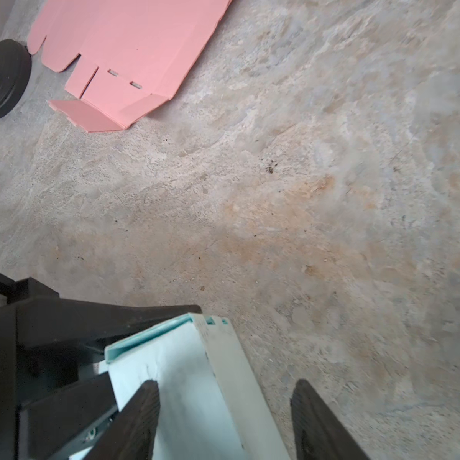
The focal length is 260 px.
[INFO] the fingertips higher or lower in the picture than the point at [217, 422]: higher
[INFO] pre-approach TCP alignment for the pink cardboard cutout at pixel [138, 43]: left 9.0 cm, up 15.0 cm
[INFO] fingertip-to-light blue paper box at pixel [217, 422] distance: 1.0 cm
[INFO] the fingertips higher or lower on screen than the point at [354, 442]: higher
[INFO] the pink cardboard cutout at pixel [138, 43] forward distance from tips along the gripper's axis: 30.3 cm
